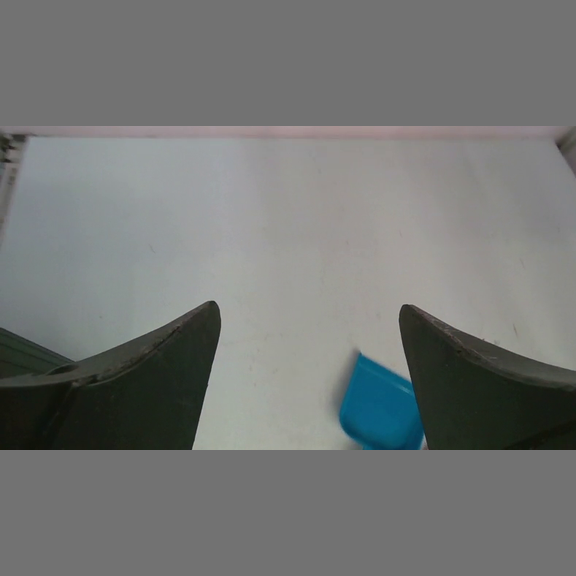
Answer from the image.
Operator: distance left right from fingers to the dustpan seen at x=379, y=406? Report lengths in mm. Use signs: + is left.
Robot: -98
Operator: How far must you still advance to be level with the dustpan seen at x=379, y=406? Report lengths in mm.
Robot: 56
